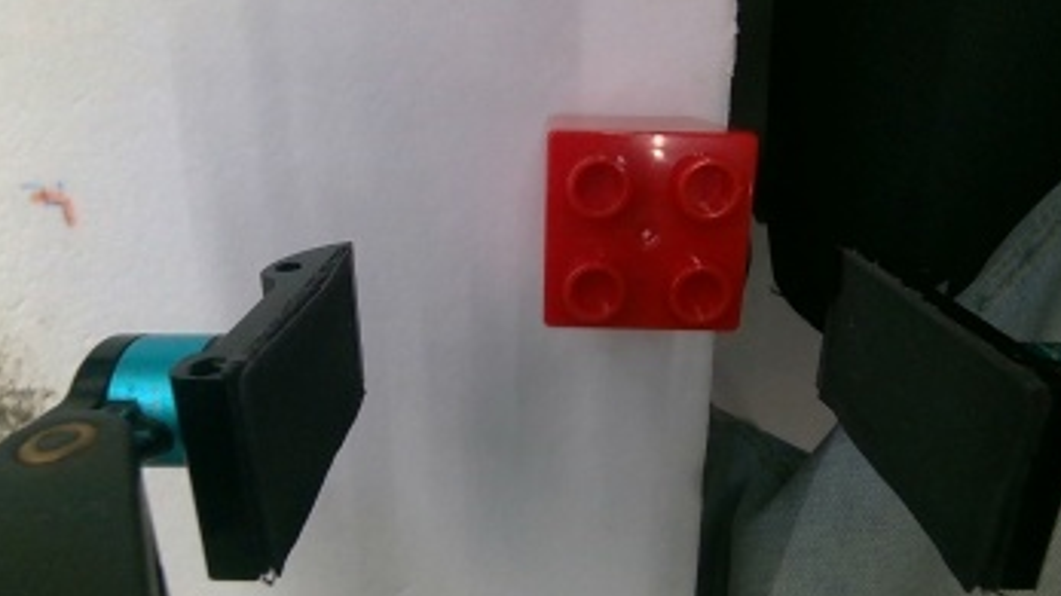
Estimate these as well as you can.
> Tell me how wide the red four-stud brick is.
~3.1 centimeters
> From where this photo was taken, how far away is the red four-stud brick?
~10.1 centimeters
